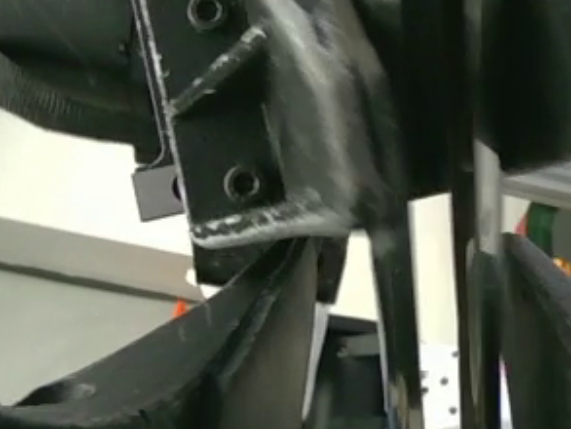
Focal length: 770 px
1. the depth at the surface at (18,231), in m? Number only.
2.612
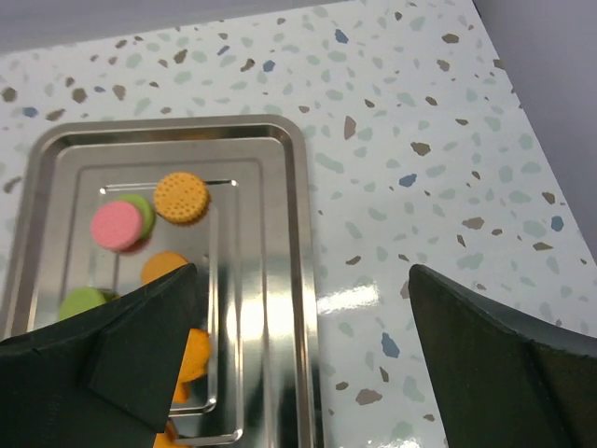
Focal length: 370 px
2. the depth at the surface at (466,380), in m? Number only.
0.098
